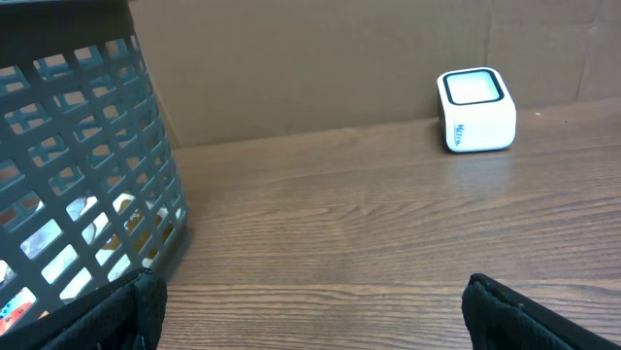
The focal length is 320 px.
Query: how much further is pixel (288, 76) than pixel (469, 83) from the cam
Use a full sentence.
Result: The extra depth of pixel (288, 76) over pixel (469, 83) is 14.3 centimetres.
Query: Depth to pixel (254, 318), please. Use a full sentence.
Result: The distance between the lens and pixel (254, 318) is 28.9 centimetres.
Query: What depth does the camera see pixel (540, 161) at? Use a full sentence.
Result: The range from the camera to pixel (540, 161) is 40.4 centimetres.
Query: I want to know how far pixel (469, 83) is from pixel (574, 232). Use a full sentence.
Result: Pixel (469, 83) and pixel (574, 232) are 25.8 centimetres apart.
